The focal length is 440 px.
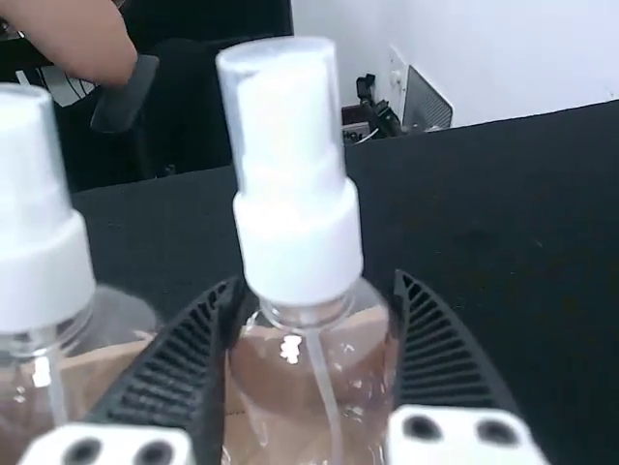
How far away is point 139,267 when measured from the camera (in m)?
0.236

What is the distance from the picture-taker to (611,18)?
54.3cm

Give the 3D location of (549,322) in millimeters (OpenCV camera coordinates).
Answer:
(110, 42, 197)

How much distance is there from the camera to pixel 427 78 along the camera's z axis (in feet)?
3.653

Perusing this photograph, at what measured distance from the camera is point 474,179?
0.270 meters

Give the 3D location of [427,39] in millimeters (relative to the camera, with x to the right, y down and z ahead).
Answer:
(299, -457, 1068)

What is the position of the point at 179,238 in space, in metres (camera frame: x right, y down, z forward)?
(-0.070, 0.006, 0.248)

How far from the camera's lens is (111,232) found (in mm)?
259

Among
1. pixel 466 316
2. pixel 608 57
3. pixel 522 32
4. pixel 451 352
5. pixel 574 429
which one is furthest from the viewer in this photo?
pixel 522 32

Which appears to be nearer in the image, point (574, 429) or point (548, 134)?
point (574, 429)

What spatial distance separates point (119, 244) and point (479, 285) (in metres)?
0.194

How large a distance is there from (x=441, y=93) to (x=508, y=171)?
0.847 metres

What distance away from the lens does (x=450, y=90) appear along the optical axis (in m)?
1.008

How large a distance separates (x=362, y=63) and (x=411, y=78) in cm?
38.8

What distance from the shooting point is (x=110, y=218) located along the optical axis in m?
0.267

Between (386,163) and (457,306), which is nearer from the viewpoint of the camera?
(457,306)

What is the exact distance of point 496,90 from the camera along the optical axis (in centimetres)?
82.9

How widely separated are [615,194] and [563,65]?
49.6 cm

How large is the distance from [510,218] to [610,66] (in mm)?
467

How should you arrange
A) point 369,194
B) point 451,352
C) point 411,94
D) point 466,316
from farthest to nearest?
point 411,94 > point 369,194 > point 466,316 > point 451,352

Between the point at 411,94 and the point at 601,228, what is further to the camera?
the point at 411,94

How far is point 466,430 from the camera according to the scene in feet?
0.252

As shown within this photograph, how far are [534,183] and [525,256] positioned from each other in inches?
2.40
